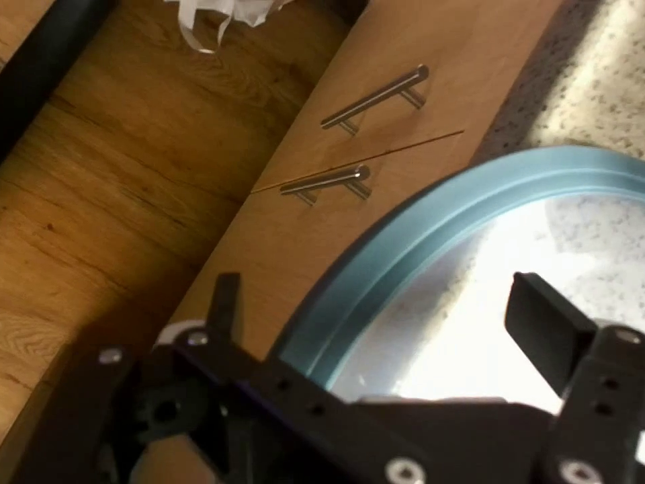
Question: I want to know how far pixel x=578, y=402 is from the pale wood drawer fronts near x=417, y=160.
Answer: Around 26.8 cm, point to point.

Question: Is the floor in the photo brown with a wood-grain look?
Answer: Yes, the floor is brown with a wood-grain look.

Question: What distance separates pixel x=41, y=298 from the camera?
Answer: It's about 91.4 cm away.

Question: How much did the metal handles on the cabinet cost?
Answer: The photo can't show their price.

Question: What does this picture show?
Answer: A black gripper is near a round, clear object with a blue rim by a speckled countertop, with pale wood cabinet fronts with metal handles and a wood-look floor beyond.

